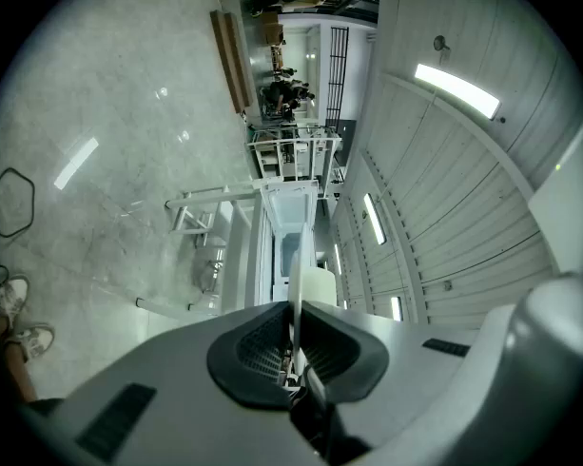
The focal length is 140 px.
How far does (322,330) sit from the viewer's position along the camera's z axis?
0.074 m

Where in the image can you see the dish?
(297, 281)

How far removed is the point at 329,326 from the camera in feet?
0.226

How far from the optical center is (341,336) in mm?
59

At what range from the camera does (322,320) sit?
7.5cm

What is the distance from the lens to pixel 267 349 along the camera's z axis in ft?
0.245
